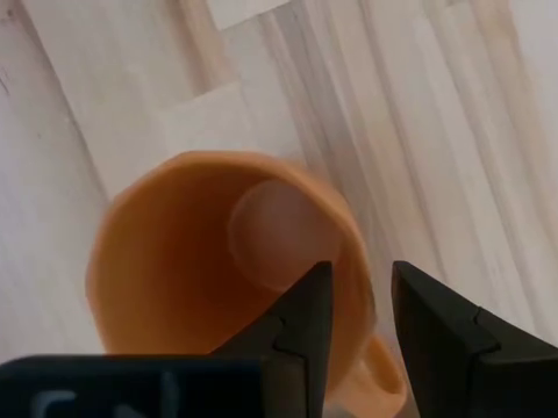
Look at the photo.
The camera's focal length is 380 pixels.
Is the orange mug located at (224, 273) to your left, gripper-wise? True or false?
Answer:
True.
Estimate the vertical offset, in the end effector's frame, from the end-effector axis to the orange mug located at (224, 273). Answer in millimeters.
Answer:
41 mm down.
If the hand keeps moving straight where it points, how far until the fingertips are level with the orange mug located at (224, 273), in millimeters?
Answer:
72 mm.
